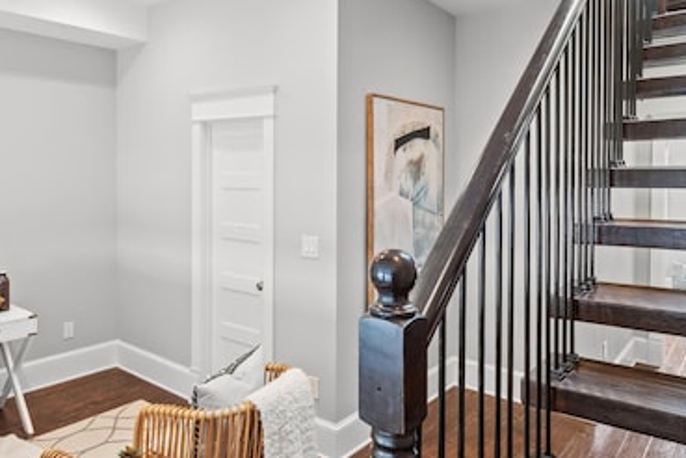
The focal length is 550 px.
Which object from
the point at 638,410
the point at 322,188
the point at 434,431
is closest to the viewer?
the point at 638,410

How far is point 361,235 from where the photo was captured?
3368 millimetres

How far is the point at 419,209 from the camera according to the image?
397 centimetres

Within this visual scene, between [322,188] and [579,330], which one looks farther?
[579,330]

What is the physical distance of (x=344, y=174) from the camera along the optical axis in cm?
320

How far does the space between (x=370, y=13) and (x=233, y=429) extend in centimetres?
249

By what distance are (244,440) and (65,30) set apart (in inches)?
126

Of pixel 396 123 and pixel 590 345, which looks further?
pixel 590 345

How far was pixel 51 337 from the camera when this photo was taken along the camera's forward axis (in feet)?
13.7

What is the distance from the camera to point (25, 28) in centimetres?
366

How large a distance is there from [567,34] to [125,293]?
4035 millimetres

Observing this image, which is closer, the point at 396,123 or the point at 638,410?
the point at 638,410

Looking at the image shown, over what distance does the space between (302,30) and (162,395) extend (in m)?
2.77

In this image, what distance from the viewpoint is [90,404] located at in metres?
3.87

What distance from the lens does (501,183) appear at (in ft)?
3.88

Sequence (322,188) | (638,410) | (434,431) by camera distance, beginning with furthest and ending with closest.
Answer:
(434,431) → (322,188) → (638,410)

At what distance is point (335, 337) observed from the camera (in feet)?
10.6

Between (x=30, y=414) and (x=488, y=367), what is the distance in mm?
3290

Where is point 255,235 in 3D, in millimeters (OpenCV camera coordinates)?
(-594, 35, 3683)

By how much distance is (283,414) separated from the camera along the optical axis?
84.6 inches

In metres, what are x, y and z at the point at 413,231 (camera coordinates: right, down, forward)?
(0.47, 0.00, 3.91)

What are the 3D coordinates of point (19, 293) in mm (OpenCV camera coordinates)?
(-2400, 471, 3964)

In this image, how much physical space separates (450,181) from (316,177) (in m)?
1.61
